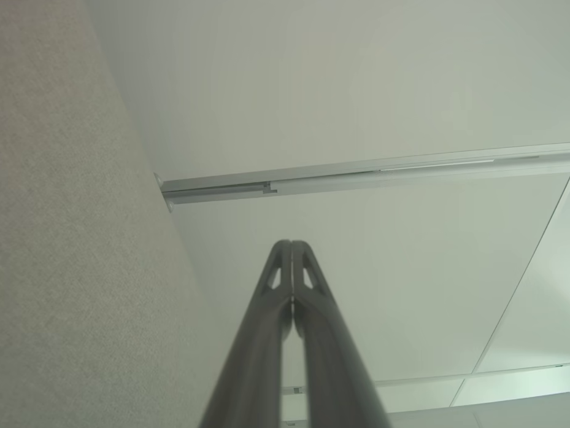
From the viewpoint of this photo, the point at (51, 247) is 203 mm away.
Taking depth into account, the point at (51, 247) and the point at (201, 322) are 352 mm apart.
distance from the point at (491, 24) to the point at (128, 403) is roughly 679 mm
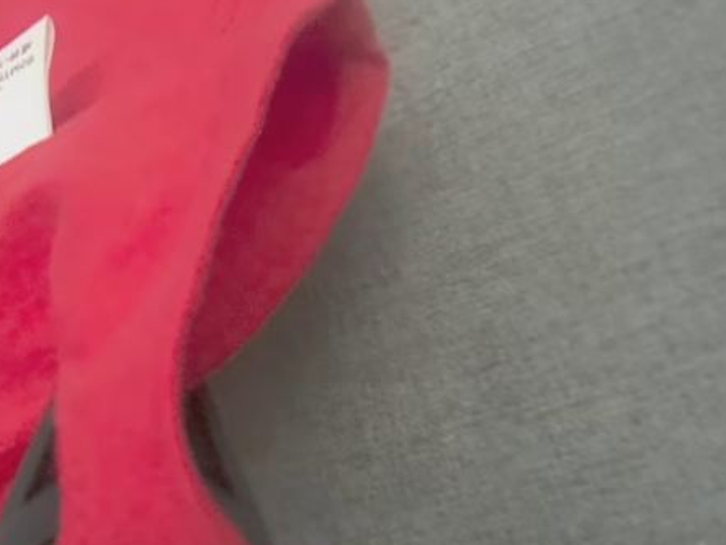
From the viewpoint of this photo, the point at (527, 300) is 128 mm away.
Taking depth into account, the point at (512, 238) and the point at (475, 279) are 8 mm apart.
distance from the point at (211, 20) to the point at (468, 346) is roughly 80 mm
